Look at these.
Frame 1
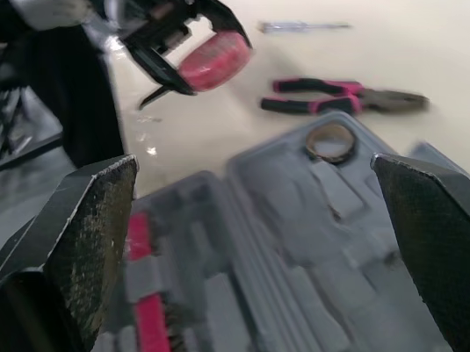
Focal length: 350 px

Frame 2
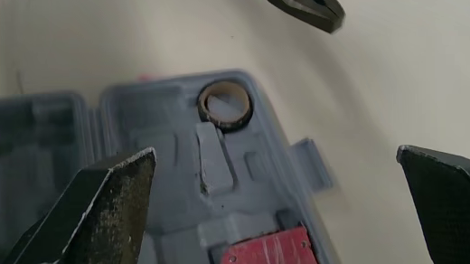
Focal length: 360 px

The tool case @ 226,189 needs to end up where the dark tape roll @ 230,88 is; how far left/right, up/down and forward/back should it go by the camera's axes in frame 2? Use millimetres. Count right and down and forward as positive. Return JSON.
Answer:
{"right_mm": 1, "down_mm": -74, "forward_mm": 44}
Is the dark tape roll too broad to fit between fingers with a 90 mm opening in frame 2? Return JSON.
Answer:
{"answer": false}
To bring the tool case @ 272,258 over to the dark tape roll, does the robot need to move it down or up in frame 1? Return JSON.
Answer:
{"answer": "up"}
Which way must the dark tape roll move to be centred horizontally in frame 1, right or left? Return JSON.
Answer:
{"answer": "left"}
